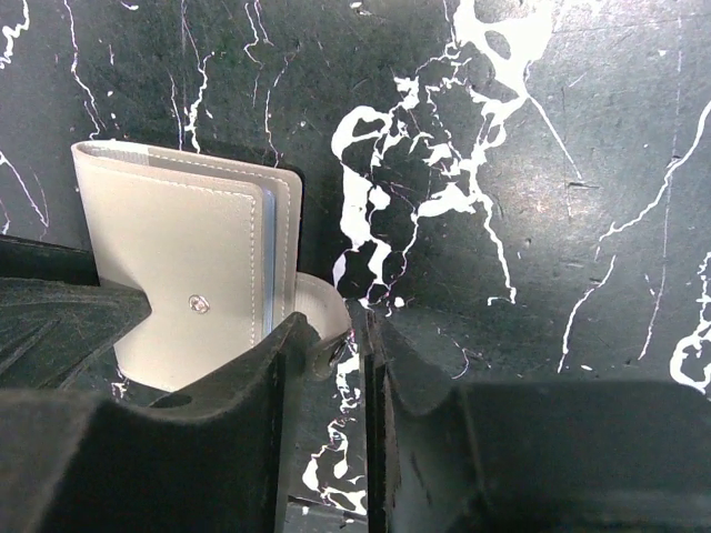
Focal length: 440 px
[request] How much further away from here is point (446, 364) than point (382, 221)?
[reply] 2.7 cm
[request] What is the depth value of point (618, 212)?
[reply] 14.3 cm
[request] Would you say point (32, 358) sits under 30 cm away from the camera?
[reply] Yes
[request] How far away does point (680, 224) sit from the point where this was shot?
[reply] 14.1 cm
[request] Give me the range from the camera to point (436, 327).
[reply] 17.6 cm
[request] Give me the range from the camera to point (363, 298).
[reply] 17.5 cm
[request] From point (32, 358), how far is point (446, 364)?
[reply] 15.0 cm
